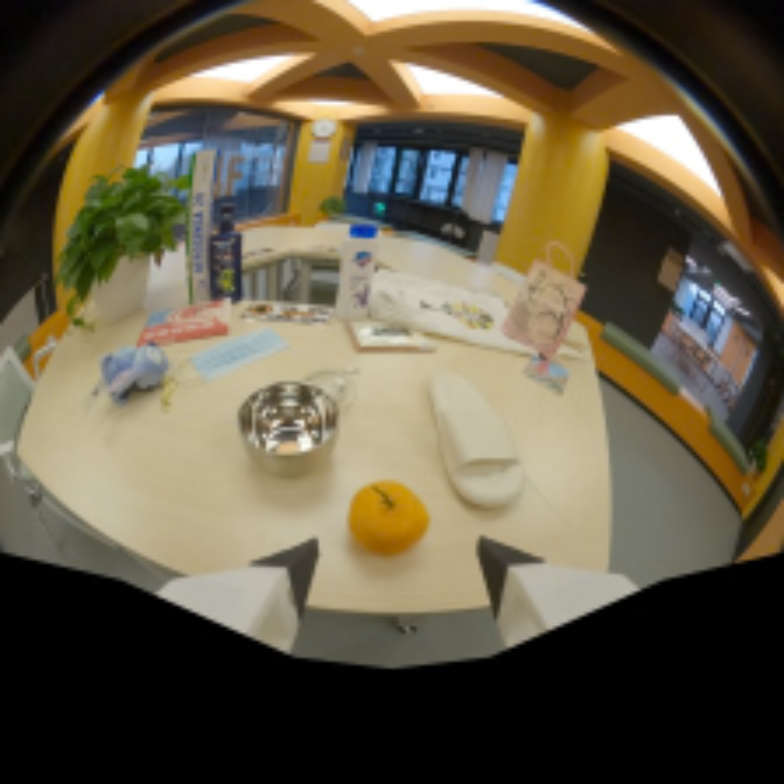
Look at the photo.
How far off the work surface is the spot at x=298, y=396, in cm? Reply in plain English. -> It's 5.1 cm up.
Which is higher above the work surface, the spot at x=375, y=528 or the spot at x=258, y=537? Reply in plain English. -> The spot at x=375, y=528 is higher.
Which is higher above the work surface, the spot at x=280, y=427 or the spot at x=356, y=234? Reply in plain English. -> It's the spot at x=356, y=234.
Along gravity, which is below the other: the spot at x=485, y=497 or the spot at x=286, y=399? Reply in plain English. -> The spot at x=485, y=497 is lower.
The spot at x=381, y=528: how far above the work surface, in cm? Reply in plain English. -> It's 5.0 cm up.
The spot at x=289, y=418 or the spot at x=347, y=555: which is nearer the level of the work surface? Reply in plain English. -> The spot at x=347, y=555 is lower.
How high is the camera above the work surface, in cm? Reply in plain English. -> The camera is at 28.9 cm.
